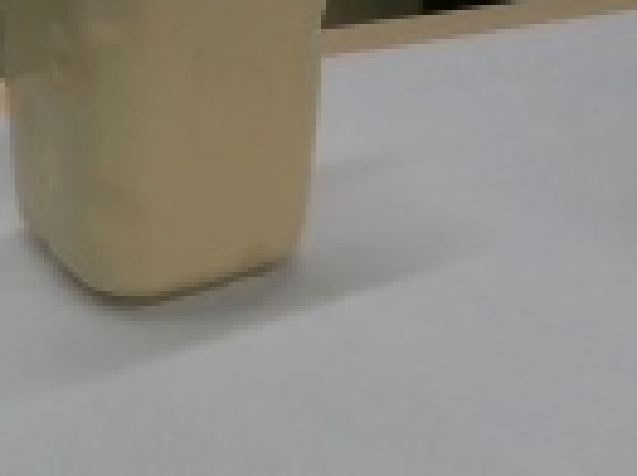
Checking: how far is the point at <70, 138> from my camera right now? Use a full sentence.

The distance between the lens and the point at <70, 138> is 306mm.

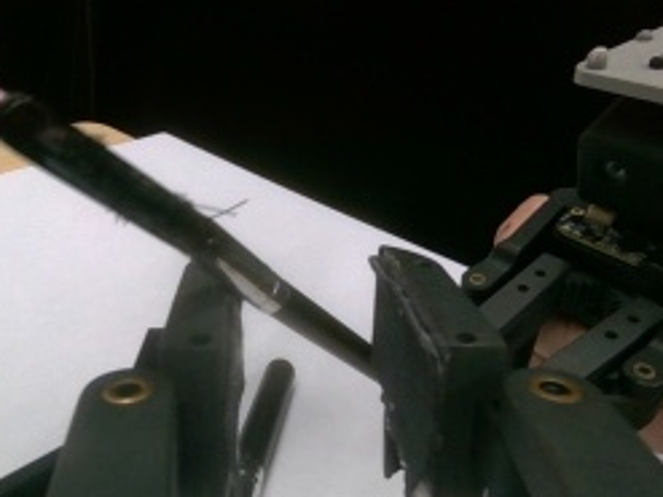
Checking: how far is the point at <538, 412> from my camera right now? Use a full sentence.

The distance between the lens and the point at <538, 412> is 70mm.

